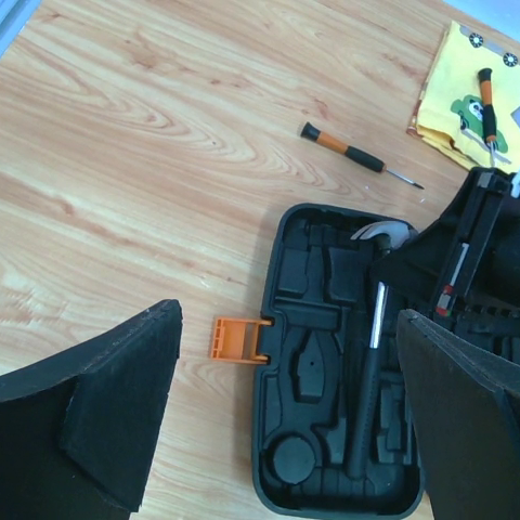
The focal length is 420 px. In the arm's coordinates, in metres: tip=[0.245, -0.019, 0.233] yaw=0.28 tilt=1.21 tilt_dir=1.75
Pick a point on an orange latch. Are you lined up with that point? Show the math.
Orange latch: pixel (235, 336)
Going straight down, the gripper lands at: (220, 367)
Gap right in the picture ~ 0.010 m
Gap up in the picture ~ 0.026 m
Picture right, in the arm's axes = (cos(yaw), sin(yaw)) = (cos(0.28), sin(0.28)) = (0.961, 0.276)
Picture up, in the arm's axes = (-sin(yaw), cos(yaw)) = (-0.276, 0.961)
Move = gap right * picture right + gap up * picture up = 0.010 * (0.961, 0.276) + 0.026 * (-0.276, 0.961) = (0.002, 0.028) m
Target = tip + move = (0.245, -0.019) + (0.002, 0.028) = (0.247, 0.009) m
Length of the move = sqrt(0.002**2 + 0.028**2) = 0.028 m
Lined up (within 0.02 m)? 0.028 >= 0.02, so no
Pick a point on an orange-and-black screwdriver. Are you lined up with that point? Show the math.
Orange-and-black screwdriver: pixel (365, 159)
Going straight down, the gripper lands at: (220, 367)
Gap right in the picture ~ 0.130 m
Gap up in the picture ~ 0.214 m
Picture right, in the arm's axes = (cos(yaw), sin(yaw)) = (cos(0.28), sin(0.28)) = (0.961, 0.276)
Picture up, in the arm's axes = (-sin(yaw), cos(yaw)) = (-0.276, 0.961)
Move = gap right * picture right + gap up * picture up = 0.130 * (0.961, 0.276) + 0.214 * (-0.276, 0.961) = (0.066, 0.242) m
Target = tip + move = (0.245, -0.019) + (0.066, 0.242) = (0.311, 0.223) m
Length of the move = sqrt(0.066**2 + 0.242**2) = 0.251 m
Lined up (within 0.02 m)? 0.251 >= 0.02, so no
